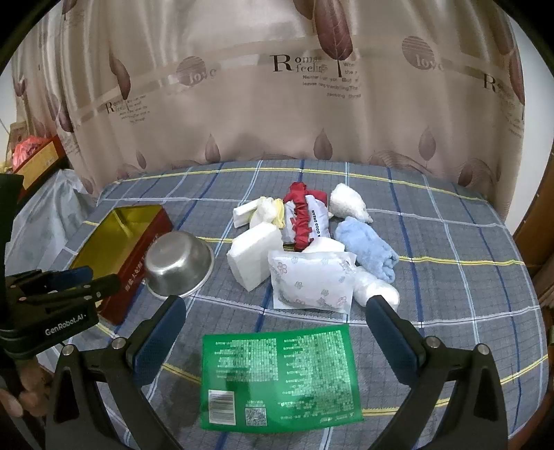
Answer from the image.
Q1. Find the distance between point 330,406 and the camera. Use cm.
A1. approximately 12.0 centimeters

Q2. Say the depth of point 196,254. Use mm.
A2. approximately 299 millimeters

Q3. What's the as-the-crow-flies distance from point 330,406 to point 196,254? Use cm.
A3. approximately 26.0 centimeters

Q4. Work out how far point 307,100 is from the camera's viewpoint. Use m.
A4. approximately 0.387 meters

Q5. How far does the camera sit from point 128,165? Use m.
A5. approximately 0.605 meters

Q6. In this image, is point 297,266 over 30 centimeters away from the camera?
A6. no

